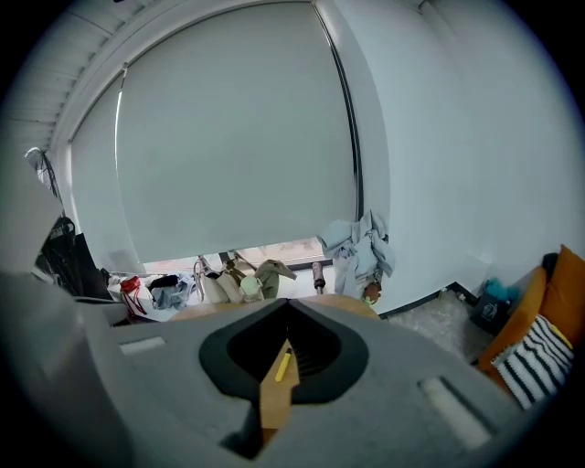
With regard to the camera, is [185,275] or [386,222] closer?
[386,222]

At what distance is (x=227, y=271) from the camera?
0.638m

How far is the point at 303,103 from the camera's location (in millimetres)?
595

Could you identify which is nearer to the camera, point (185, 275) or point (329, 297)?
point (329, 297)

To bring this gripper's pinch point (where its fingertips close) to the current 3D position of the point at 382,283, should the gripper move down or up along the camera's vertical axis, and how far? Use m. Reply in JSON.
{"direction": "down", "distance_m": 0.244}

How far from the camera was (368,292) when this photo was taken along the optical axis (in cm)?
62.1

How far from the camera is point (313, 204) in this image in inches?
31.12

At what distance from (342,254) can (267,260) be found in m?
0.411

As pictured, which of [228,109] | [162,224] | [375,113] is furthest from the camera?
[162,224]

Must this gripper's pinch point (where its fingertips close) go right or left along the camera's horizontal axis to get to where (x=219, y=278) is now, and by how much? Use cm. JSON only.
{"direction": "left", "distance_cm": 32.3}

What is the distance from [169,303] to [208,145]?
0.998 metres

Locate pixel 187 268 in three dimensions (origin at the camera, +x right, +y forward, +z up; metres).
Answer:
(-0.831, 0.955, -0.296)

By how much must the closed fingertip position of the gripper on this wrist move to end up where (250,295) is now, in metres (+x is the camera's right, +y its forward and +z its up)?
(-0.147, 0.398, -0.198)

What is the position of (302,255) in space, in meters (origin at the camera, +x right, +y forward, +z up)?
(0.091, 1.048, -0.182)

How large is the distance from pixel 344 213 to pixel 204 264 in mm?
885

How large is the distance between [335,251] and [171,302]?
1039 mm

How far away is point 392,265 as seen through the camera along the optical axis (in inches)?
18.41

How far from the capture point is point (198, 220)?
76.5cm

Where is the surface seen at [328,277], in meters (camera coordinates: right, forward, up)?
(0.239, 0.823, -0.285)

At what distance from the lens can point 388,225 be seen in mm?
562

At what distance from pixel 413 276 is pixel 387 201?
563mm

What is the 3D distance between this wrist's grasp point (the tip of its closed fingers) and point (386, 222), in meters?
0.665

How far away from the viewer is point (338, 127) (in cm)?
64.8

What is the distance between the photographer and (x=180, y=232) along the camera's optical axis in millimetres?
777

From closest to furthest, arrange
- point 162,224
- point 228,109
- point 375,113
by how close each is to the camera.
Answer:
point 375,113 < point 228,109 < point 162,224

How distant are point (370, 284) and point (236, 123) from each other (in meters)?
1.115

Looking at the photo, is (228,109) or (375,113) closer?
(375,113)
